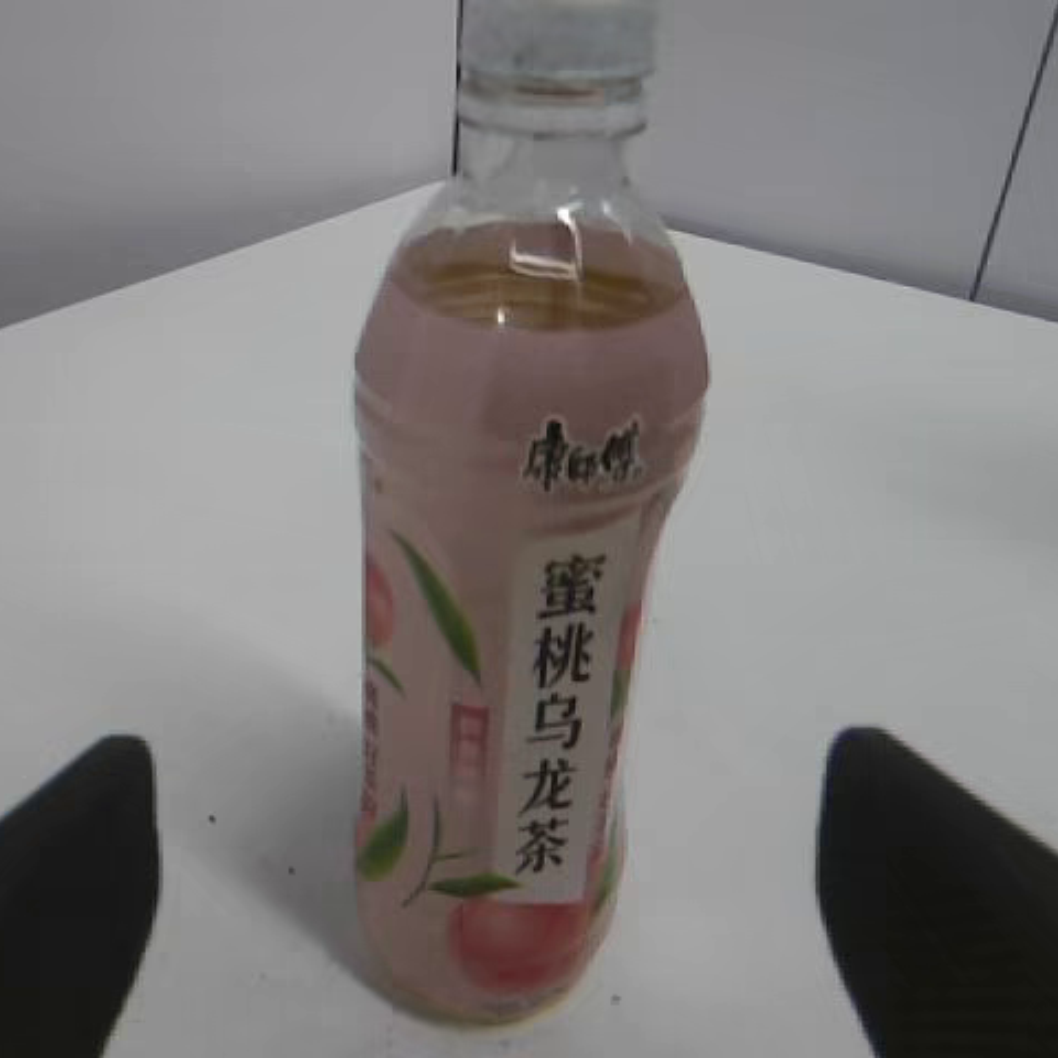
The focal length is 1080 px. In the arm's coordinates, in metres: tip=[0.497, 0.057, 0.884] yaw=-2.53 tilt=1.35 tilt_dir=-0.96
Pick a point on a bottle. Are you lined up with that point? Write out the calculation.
Bottle: pixel (519, 596)
Where the gripper would land if lowered vertically: below the picture
Offset right in the picture: about 0.007 m
Offset up in the picture: about 0.068 m
Picture right, in the arm's axes = (cos(yaw), sin(yaw)) = (cos(-2.53), sin(-2.53)) = (-0.819, -0.574)
Picture up, in the arm's axes = (-sin(yaw), cos(yaw)) = (0.574, -0.819)
Move = offset right * picture right + offset up * picture up = 0.007 * (-0.819, -0.574) + 0.068 * (0.574, -0.819) = (0.033, -0.060) m
Goal = tip + move = (0.497, 0.057) + (0.033, -0.060) = (0.530, -0.003) m
Distance to move = sqrt(0.033^2 + (-0.060)^2) = 0.068 m
Lined up (within 0.02 m)? 0.068 >= 0.02, so no
